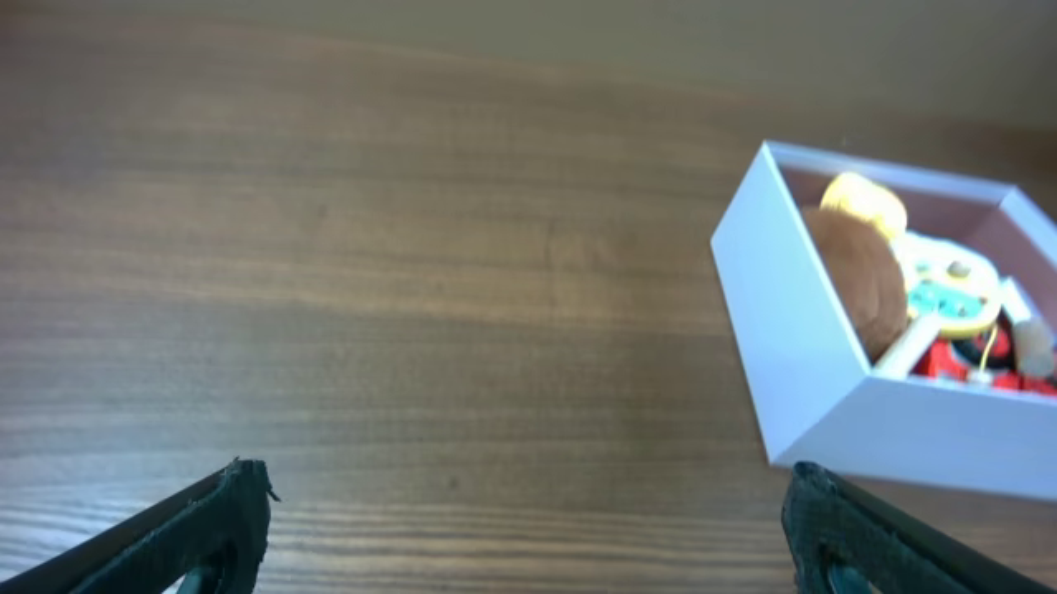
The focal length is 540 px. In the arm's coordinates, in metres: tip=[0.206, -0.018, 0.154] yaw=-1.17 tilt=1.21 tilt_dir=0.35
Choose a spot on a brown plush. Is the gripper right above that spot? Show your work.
Brown plush: at (849, 241)
Where the gripper would land: below the picture
Error right in the picture ~ 0.198 m
Error up in the picture ~ 0.193 m
Picture right, in the arm's axes = (cos(yaw), sin(yaw)) = (cos(-1.17), sin(-1.17)) = (0.390, -0.921)
Picture up, in the arm's axes = (-sin(yaw), cos(yaw)) = (0.921, 0.390)
Move = error right * picture right + error up * picture up = 0.198 * (0.390, -0.921) + 0.193 * (0.921, 0.390) = (0.255, -0.107) m
New position = tip + move = (0.206, -0.018) + (0.255, -0.107) = (0.461, -0.125) m
Distance to move = sqrt(0.255**2 + (-0.107)**2) = 0.277 m
Lined up (within 0.02 m)? 0.277 >= 0.02, so no
